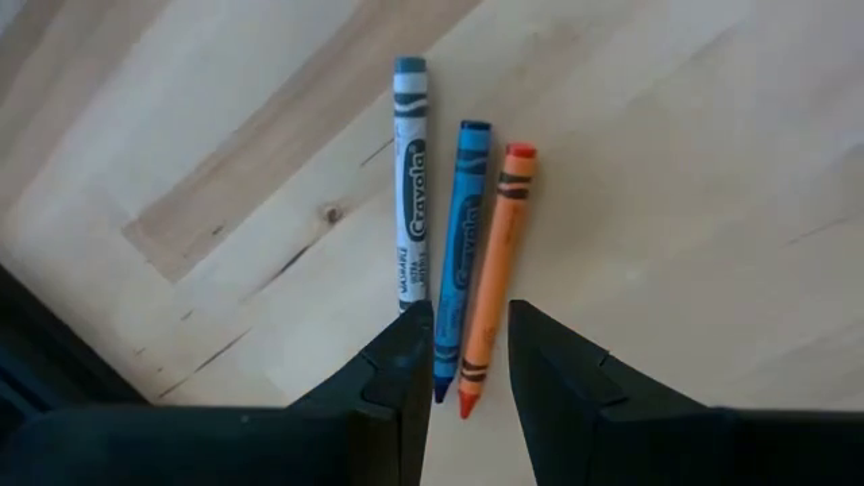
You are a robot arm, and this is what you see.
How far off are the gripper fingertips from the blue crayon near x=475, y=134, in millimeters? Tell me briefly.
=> approx 48 mm
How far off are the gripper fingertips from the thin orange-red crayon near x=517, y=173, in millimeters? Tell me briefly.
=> approx 41 mm
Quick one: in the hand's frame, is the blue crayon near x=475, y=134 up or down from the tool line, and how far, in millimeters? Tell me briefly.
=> Move the gripper 44 mm up.
